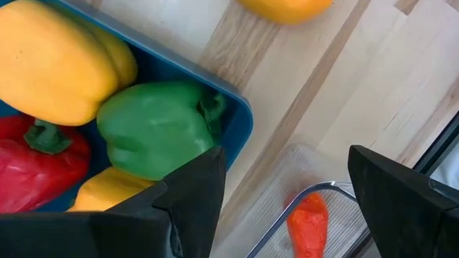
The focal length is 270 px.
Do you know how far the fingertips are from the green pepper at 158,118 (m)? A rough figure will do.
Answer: 0.10 m
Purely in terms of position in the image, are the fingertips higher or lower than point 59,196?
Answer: Higher
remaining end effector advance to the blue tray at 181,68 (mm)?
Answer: 69 mm
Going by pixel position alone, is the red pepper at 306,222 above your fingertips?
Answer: No
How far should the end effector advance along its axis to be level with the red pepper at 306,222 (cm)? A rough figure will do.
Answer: 10 cm
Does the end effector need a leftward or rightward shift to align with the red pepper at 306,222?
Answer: Right
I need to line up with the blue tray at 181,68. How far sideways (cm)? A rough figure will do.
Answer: Left 6 cm
